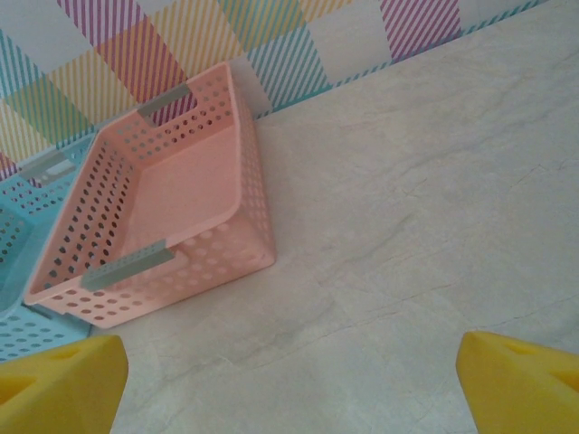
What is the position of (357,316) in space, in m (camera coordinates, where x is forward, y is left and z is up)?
(0.254, -0.052, -0.071)

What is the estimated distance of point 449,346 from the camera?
217mm

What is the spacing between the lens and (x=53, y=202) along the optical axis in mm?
555

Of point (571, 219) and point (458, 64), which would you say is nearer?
point (571, 219)

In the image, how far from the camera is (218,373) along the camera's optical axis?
0.272 meters

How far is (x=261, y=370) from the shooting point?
259mm

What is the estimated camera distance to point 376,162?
0.345 meters

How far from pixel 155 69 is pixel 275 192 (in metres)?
0.261

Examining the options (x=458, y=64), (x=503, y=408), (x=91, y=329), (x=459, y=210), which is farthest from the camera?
(x=458, y=64)

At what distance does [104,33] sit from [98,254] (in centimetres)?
27.8

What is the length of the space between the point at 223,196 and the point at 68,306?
0.186 m

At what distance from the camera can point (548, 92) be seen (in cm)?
31.1

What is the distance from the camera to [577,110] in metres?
0.287

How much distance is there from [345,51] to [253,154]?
0.205 meters

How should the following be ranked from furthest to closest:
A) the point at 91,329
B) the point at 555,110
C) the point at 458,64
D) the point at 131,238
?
the point at 131,238 > the point at 458,64 > the point at 91,329 > the point at 555,110

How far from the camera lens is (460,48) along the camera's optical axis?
408 mm

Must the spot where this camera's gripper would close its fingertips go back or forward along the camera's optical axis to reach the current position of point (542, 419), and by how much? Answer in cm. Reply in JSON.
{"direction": "back", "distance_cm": 2.9}

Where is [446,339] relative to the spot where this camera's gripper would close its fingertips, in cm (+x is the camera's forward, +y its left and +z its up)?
(12.8, -9.9, -4.1)

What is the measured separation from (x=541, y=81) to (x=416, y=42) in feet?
0.588

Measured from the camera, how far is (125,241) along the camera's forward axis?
43.6 cm

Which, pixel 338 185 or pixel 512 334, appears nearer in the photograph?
pixel 512 334

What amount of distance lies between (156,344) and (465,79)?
40.2cm

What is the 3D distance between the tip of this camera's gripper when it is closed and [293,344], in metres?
0.179

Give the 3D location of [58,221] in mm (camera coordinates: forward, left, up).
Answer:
(362, 233, -4)

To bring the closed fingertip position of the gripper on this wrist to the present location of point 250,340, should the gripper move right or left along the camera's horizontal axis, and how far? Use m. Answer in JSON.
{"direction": "left", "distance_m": 0.029}

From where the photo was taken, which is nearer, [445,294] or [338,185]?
[445,294]

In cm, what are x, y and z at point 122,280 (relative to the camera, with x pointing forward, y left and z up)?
(28.8, 13.2, -5.1)
